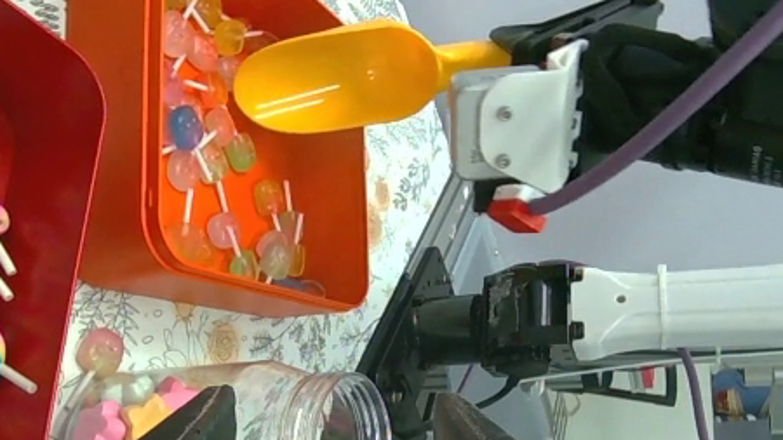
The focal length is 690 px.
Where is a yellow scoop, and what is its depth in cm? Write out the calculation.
Pixel: (359, 73)
Edges: (363, 23), (379, 122)
Apparent size = √((379 - 363)² + (122 - 23)²) = 100 px
True size ≈ 5.7 cm
Distance = focal length × true size / apparent size = 690 × 5.7 / 100 = 39.3 cm
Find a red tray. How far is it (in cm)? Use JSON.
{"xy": [42, 106], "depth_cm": 26.2}
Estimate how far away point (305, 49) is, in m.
0.399
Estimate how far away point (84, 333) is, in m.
0.308
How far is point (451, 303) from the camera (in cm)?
59.4
